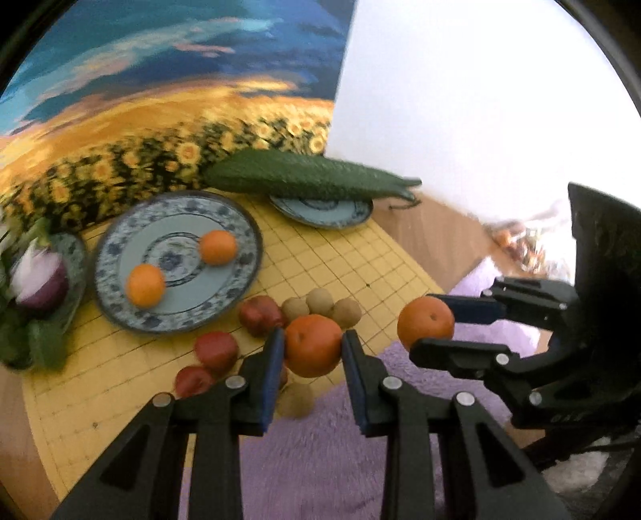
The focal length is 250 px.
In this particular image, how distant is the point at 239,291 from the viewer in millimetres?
192

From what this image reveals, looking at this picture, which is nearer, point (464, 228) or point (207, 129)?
point (207, 129)

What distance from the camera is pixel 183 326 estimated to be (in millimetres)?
162

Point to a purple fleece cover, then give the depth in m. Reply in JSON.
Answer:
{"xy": [320, 460], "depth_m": 0.131}

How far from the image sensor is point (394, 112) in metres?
0.323

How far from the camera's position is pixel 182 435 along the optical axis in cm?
6.1

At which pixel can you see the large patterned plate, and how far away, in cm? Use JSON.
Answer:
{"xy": [120, 248], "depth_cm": 19.5}

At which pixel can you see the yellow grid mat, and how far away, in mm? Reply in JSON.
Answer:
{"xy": [332, 260], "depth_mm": 258}

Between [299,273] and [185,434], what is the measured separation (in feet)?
0.612

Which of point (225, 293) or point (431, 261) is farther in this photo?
point (431, 261)

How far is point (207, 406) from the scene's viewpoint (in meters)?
0.064

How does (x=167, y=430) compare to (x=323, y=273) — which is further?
(x=323, y=273)

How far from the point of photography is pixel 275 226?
10.68 inches

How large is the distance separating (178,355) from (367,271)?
0.662 ft

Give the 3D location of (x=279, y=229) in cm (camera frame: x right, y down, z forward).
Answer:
(-3.3, -4.9, 27.0)

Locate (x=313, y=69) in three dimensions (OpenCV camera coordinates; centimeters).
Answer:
(0.6, -27.5, 24.7)

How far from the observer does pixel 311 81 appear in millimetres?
261

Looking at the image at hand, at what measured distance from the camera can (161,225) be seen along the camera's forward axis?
0.228 meters

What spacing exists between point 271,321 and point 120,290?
0.469 ft

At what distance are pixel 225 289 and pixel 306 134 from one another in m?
0.264
